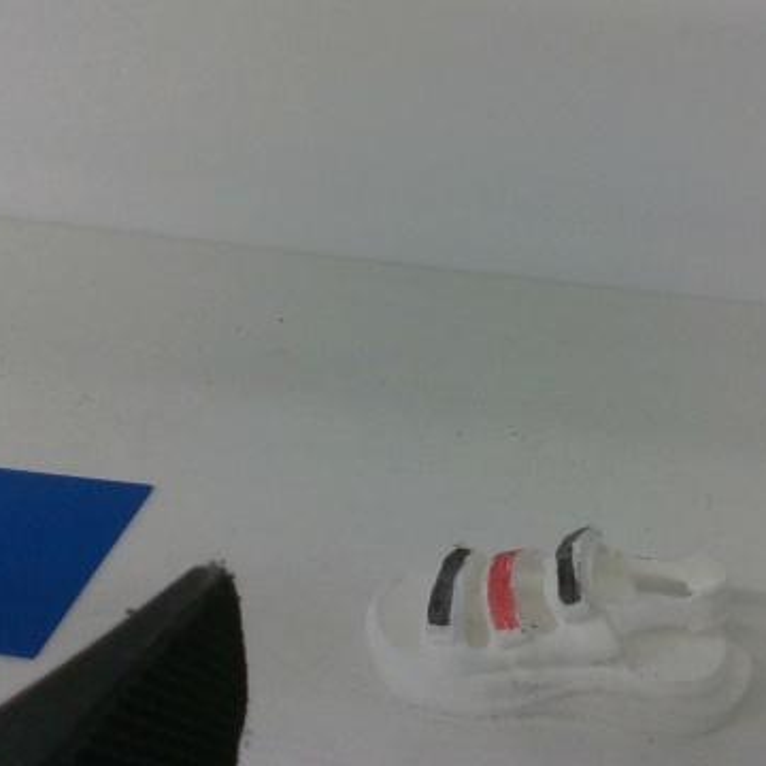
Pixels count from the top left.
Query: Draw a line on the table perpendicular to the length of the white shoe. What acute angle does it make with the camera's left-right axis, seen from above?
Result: Approx. 86 deg
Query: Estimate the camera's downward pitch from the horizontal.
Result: Approx. 29 deg
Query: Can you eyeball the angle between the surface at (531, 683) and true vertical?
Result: Approx. 4 deg
